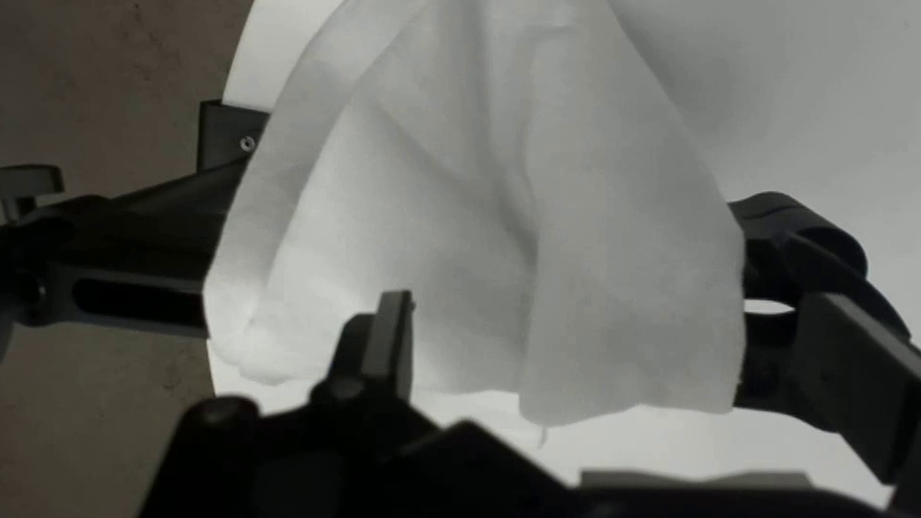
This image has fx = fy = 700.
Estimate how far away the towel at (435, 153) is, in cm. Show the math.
Physical size ≈ 13.8 cm
Opposite edges: (267, 125), (726, 202)
Apparent size = sqrt((726 - 267)^2 + (202 - 125)^2) = 465 px
Distance = focal length * physical size / apparent size = 700 * 13.8 / 465 = 20.8 cm
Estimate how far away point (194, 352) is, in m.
1.331
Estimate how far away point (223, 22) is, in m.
1.178
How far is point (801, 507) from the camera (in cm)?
9.4
